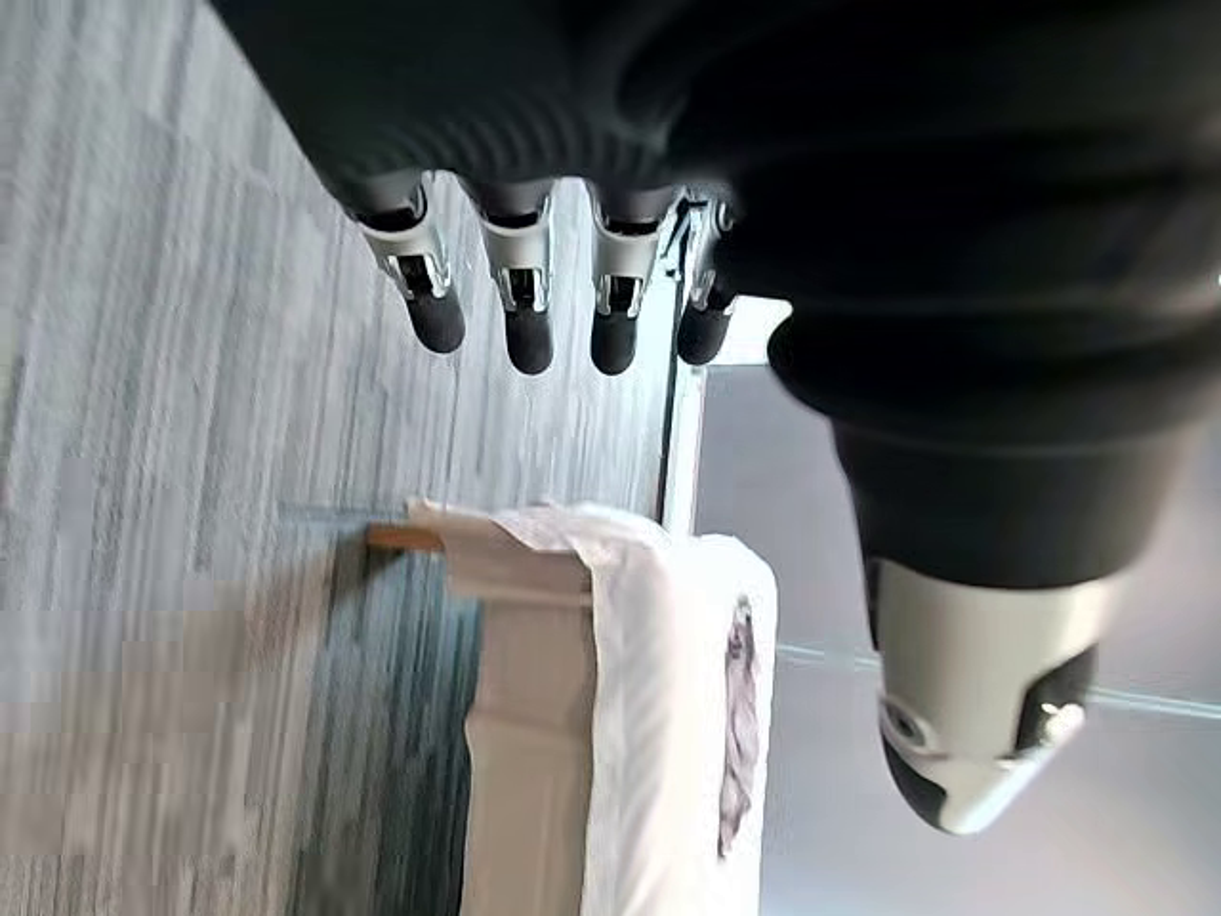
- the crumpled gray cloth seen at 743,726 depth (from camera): 101.5 cm.
